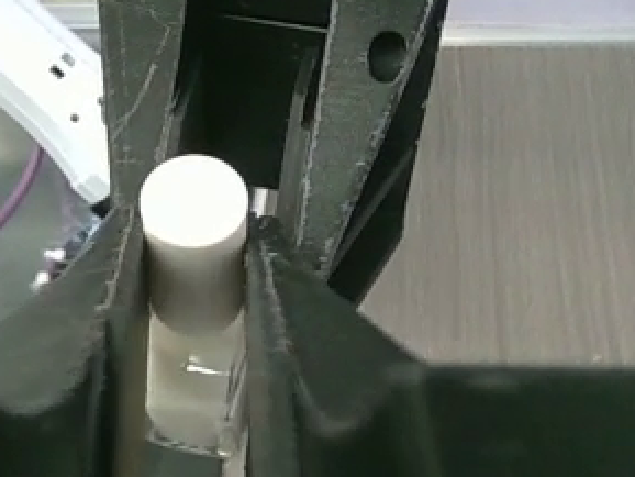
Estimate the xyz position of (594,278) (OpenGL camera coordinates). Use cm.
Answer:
(17.5, -2.3, -57.9)

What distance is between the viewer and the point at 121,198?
16.0 cm

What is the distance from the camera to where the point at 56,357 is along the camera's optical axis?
0.083m

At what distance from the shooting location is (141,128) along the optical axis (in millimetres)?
160

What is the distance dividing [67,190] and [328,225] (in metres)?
0.526

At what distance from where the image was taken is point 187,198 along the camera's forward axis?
0.413 feet

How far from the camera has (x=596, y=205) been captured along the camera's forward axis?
0.608 metres

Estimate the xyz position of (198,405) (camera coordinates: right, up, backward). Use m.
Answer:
(-0.022, -0.030, -0.157)

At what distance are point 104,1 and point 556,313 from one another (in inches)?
18.08

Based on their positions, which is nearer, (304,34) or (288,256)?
(288,256)

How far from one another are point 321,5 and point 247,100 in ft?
0.100

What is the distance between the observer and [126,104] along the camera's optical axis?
16.0 cm

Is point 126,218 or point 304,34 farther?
point 304,34

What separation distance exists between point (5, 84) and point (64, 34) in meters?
0.043

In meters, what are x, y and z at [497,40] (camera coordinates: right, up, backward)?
(0.145, 0.161, -0.702)

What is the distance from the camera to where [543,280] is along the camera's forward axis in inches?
22.84

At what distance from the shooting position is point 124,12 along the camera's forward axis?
158mm

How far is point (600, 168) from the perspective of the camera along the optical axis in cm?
62.5

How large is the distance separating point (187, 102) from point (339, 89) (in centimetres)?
3.0

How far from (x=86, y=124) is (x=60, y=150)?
22 millimetres
